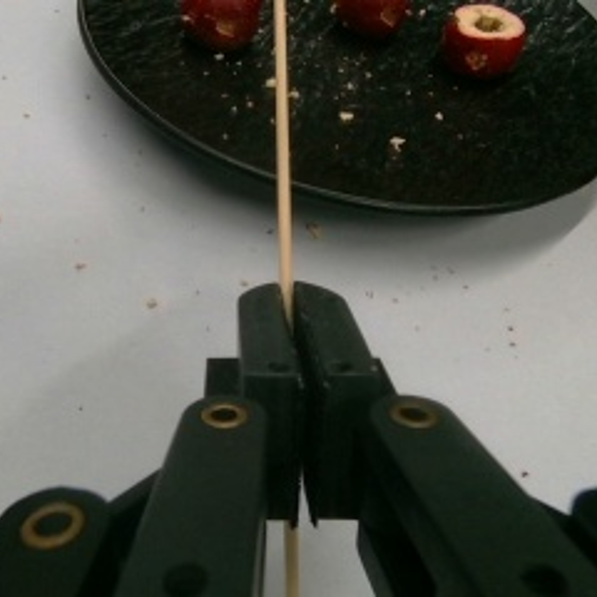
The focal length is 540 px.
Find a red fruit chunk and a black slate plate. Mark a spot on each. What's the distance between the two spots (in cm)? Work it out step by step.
Red fruit chunk: at (481, 43), depth ≈ 19.8 cm
Black slate plate: at (511, 140), depth ≈ 18.5 cm
Difference in the image plane ≈ 4.0 cm
Depth difference = 19.8 - 18.5 = 1.3 cm
Straight-line distance = √(difference in the image plane² + depth difference²) = √(4.0² + 1.3²) = 4.2 cm
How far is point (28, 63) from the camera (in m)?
0.203
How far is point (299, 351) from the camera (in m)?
0.090
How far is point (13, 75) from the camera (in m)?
0.198
